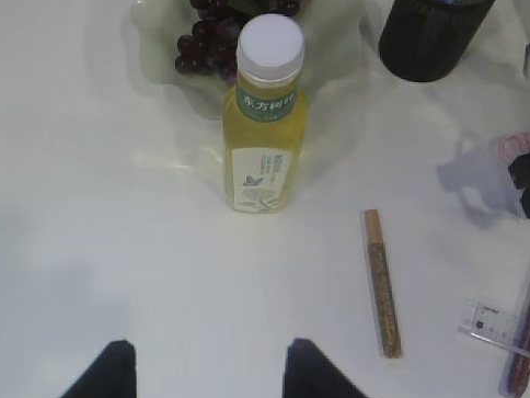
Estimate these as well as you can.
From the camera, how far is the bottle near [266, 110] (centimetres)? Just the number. 35
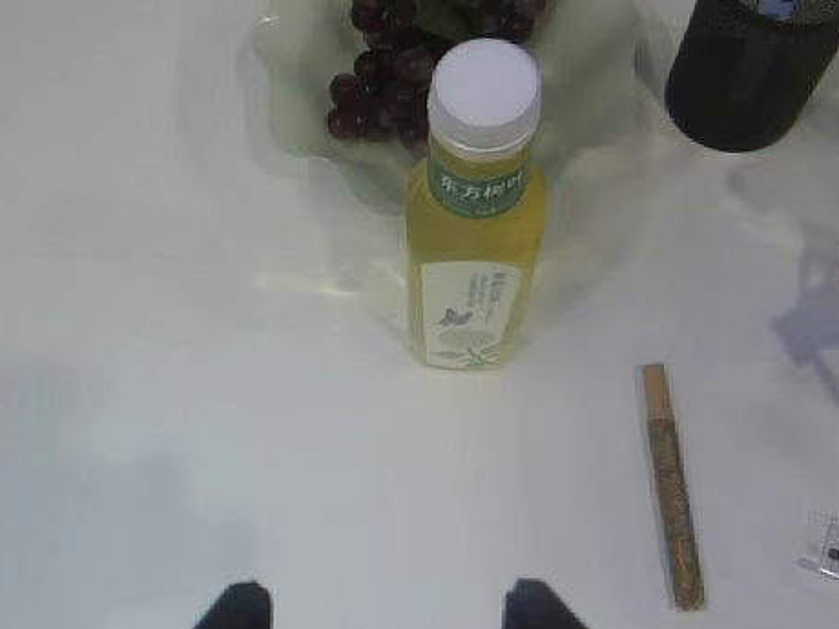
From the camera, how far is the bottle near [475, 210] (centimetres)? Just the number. 36
